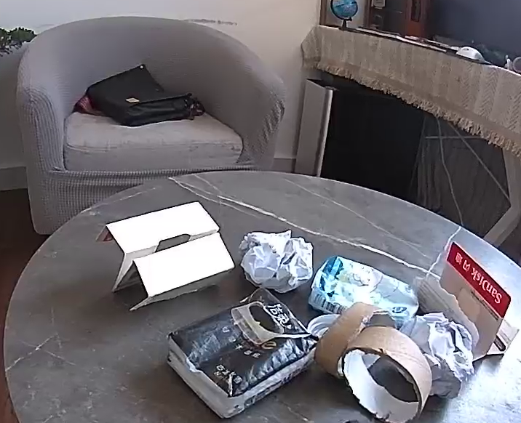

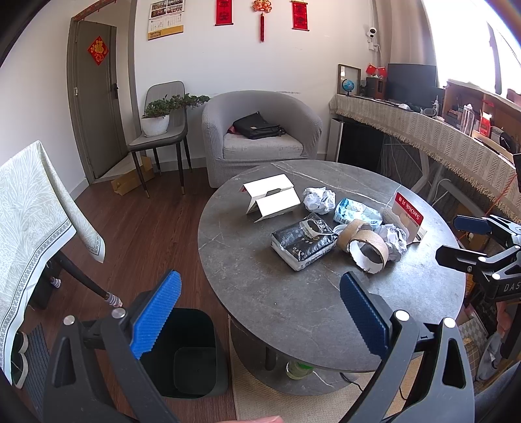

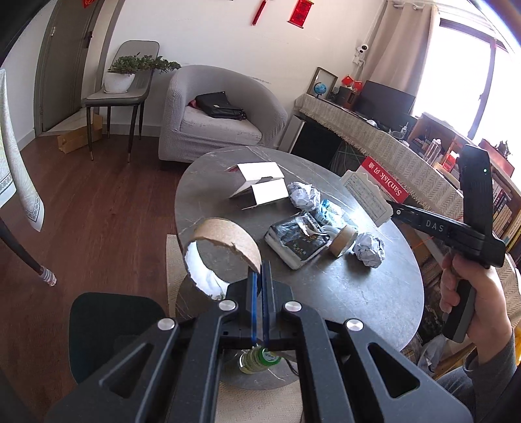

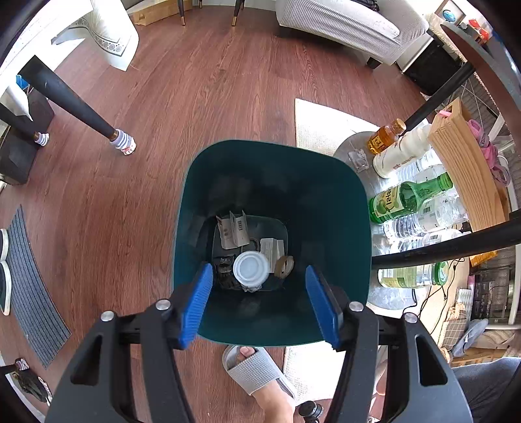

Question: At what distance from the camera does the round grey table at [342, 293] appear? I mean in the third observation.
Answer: 20.8 centimeters

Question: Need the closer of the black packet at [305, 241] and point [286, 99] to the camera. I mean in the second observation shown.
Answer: the black packet at [305, 241]

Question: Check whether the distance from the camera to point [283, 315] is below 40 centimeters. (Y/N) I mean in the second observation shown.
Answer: Y

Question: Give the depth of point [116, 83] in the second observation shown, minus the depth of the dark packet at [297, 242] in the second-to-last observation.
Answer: 148.7 centimeters

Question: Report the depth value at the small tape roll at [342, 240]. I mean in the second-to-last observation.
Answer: 23.3 centimeters

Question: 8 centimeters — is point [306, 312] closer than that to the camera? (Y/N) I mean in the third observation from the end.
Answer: N

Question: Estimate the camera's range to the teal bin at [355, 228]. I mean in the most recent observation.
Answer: 24.6 centimeters

